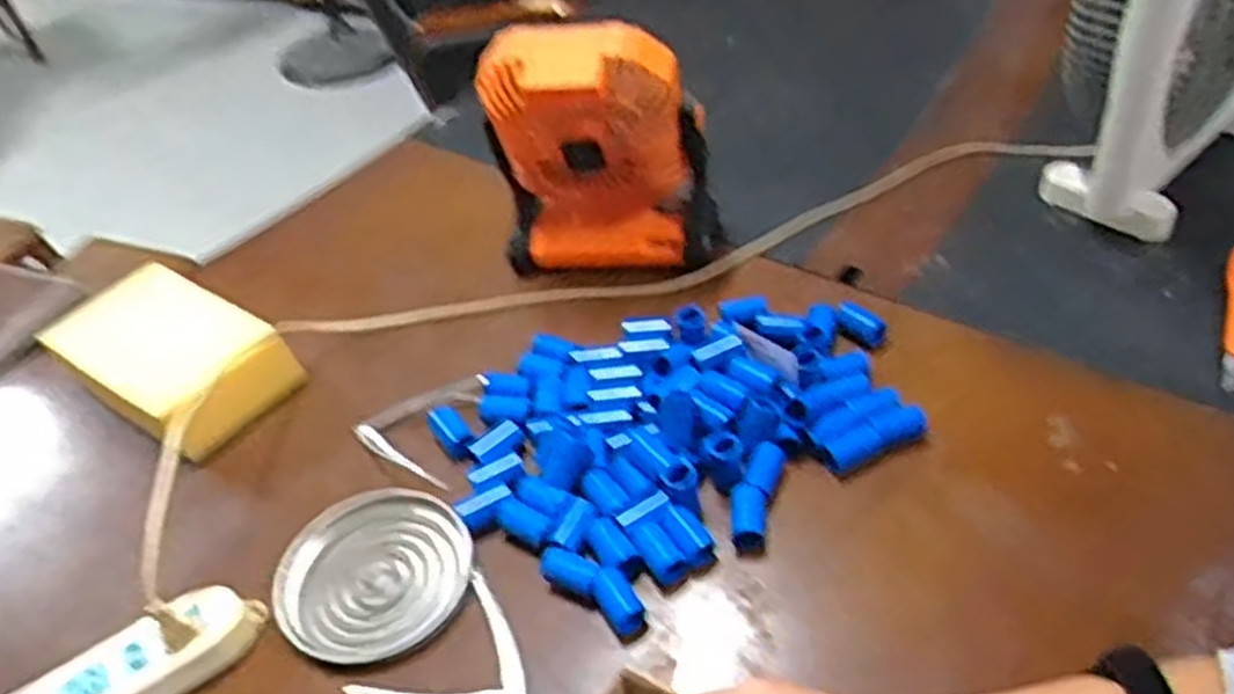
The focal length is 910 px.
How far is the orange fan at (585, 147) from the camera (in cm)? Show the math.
Endpoints: (600, 20), (600, 270)
Actual size ≈ 24.6 cm
Apparent size = 270 − 20 = 250 px
Depth = focal length × actual size / apparent size = 910 × 24.6 / 250 = 89.5 cm
